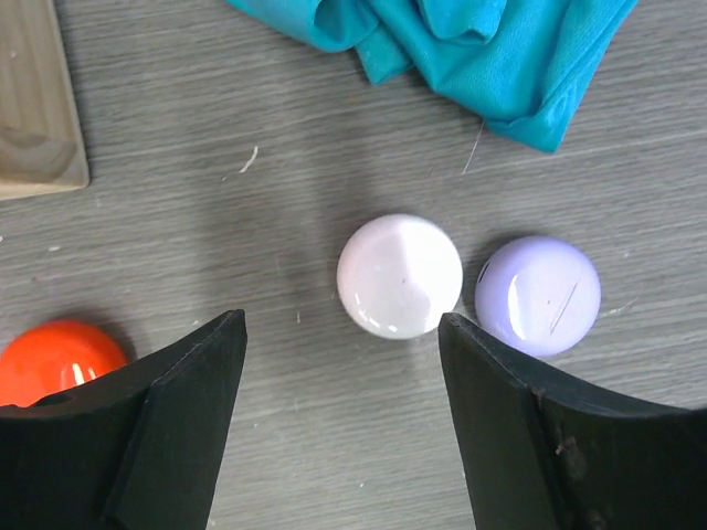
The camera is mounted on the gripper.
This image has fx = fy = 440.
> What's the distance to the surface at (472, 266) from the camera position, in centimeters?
~18.5 cm
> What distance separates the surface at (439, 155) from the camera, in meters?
~0.177 m
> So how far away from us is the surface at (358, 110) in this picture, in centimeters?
~17.3 cm
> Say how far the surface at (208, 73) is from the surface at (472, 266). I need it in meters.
~0.132 m
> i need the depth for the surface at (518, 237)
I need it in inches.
~7.2 in
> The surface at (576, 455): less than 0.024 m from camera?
nope
